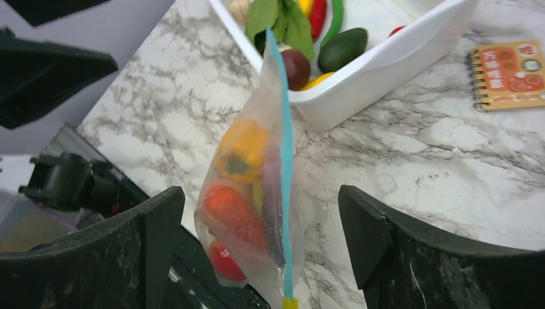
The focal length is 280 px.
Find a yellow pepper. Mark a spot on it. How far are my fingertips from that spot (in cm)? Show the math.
Where the fingertips would meet: at (261, 190), depth ≈ 14.9 cm
Yellow pepper: at (243, 143), depth ≈ 35.0 cm
Ahead = object depth - fingertip depth = 35.0 - 14.9 = 20.1 cm
Right of the fingertips ≈ -3.2 cm
Down from the fingertips ≈ -3.5 cm
Distance = √(ahead² + right² + down²) = √(20.1² + (-3.2)² + (-3.5)²) = 20.7 cm
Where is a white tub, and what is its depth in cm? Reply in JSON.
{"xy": [398, 56], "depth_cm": 31.8}
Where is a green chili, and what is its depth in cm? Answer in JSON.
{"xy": [337, 12], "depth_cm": 49.9}
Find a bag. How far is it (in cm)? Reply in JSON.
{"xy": [231, 220], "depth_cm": 29.0}
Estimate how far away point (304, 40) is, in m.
0.47
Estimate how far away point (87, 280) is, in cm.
7.0
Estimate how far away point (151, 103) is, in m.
0.61
